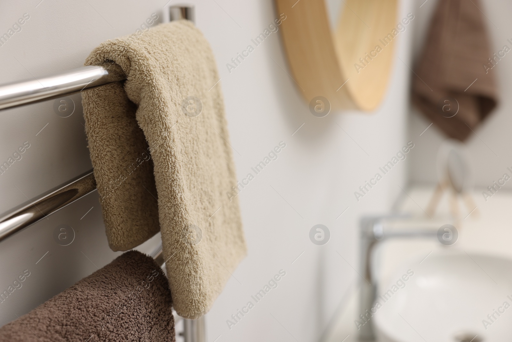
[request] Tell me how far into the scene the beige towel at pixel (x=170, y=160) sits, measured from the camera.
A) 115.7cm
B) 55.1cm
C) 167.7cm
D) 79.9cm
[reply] B
